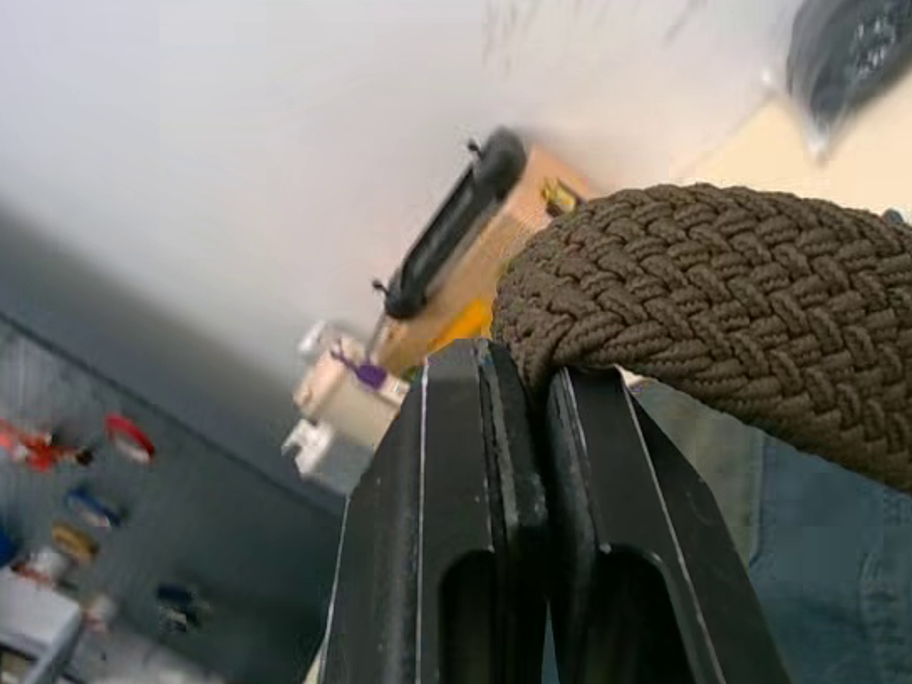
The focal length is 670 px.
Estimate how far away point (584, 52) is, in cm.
59.4
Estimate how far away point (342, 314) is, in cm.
87.3
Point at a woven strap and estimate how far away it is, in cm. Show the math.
Position in the image: (834, 326)
Opposite edges: (754, 424), (824, 201)
Size in the image = √((824 - 754)² + (424 - 201)²) = 234 px
True size ≈ 2.9 cm
Depth = focal length · true size / size in the image = 670 · 2.9 / 234 = 8.3 cm
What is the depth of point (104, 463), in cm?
109.0
